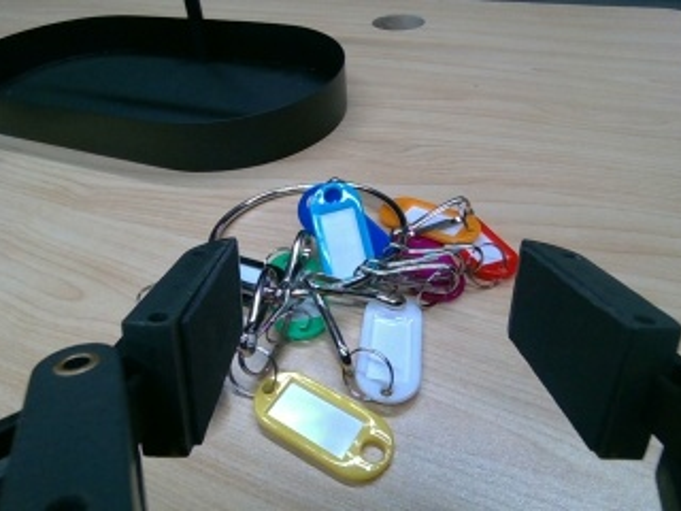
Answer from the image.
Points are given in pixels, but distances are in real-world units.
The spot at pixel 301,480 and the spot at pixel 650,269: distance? 15.9 cm.
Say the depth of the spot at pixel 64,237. 22.3 cm.
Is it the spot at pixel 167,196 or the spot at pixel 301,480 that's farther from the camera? The spot at pixel 167,196.
